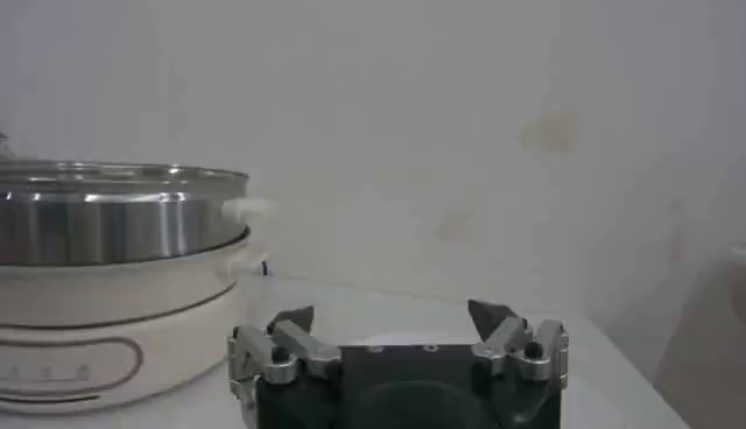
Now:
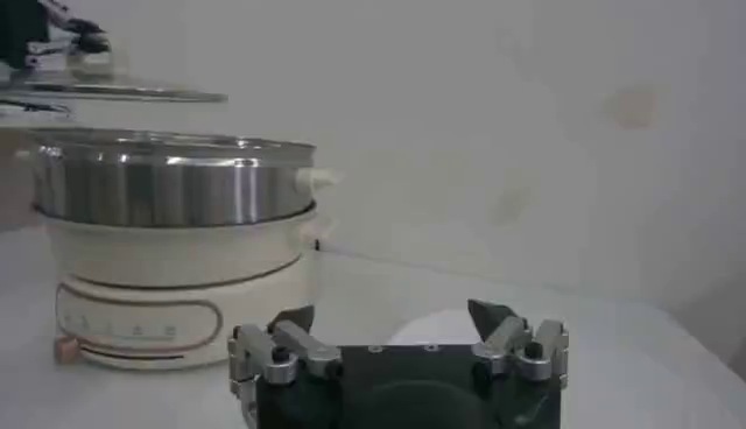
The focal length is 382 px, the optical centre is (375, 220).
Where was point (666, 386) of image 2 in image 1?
[580, 403]
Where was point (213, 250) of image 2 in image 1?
[134, 286]
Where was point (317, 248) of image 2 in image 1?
[264, 272]
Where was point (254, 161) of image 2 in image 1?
[180, 195]
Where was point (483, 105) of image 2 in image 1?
[421, 135]
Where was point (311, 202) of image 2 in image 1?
[245, 230]
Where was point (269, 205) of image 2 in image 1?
[199, 237]
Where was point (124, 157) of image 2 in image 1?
[37, 196]
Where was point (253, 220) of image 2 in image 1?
[181, 253]
